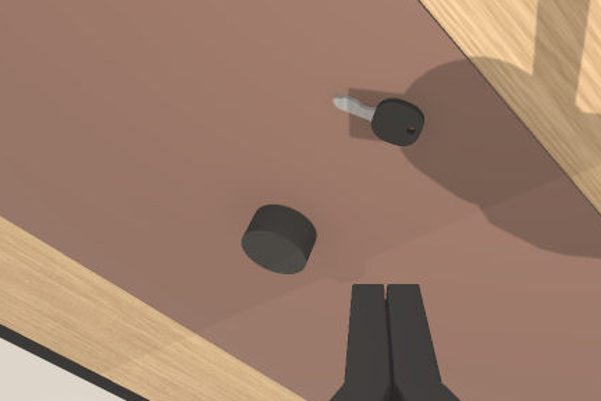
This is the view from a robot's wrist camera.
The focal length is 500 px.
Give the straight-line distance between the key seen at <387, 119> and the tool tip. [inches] 4.7 in.
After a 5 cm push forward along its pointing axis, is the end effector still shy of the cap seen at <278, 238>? Yes.
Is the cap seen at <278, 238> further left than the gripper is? Yes.
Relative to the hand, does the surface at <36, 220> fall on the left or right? Left.
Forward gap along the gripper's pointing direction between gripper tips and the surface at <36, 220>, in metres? 0.208 m.
